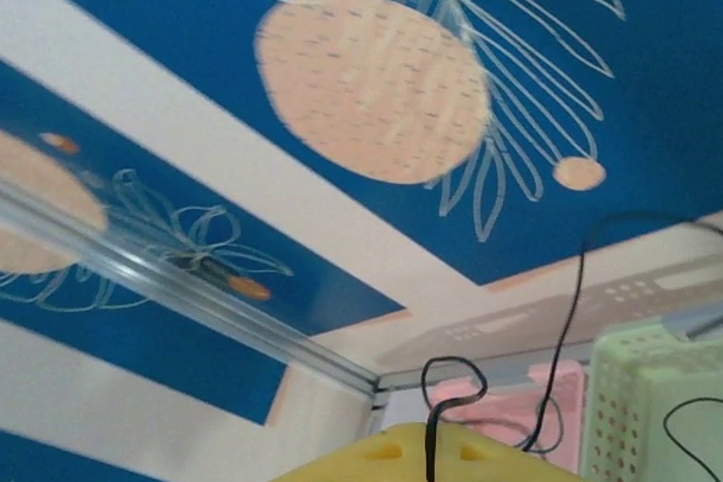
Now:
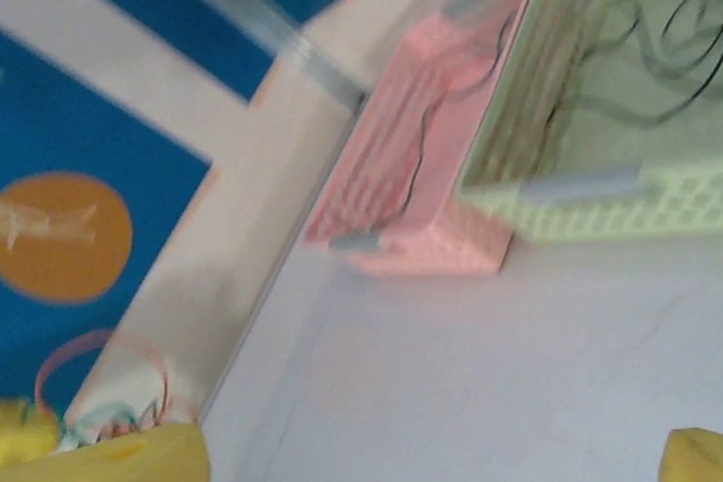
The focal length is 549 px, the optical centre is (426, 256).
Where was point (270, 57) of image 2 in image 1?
[282, 367]
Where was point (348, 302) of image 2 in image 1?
out of view
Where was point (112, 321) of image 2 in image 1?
out of view
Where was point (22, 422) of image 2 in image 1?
out of view
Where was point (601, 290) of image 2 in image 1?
out of view
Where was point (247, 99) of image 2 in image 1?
[263, 422]
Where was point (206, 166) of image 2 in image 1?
out of view
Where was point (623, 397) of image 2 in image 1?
out of view
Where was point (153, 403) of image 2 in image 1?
out of view
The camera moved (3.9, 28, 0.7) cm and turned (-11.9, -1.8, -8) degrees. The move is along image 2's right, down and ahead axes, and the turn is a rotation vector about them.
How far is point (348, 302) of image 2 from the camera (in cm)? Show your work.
In image 1: out of view, so can't triangulate
Depth: about 58.0 cm
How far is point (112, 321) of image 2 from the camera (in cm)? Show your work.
In image 1: out of view, so can't triangulate
Depth: about 71.5 cm
